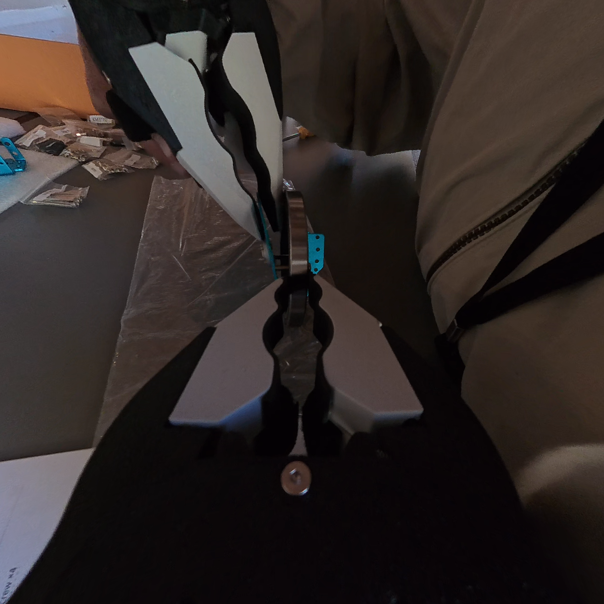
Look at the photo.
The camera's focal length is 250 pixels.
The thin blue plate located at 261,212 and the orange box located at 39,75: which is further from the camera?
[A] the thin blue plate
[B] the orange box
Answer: B
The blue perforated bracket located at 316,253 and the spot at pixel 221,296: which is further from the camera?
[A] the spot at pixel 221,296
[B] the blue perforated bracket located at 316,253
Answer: A
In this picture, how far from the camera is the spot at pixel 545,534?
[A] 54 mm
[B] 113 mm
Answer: B
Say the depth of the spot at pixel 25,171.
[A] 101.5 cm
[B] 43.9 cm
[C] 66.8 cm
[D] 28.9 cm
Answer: D
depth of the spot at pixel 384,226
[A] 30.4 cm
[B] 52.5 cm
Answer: A
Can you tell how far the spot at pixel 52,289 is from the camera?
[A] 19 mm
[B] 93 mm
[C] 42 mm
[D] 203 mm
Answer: D
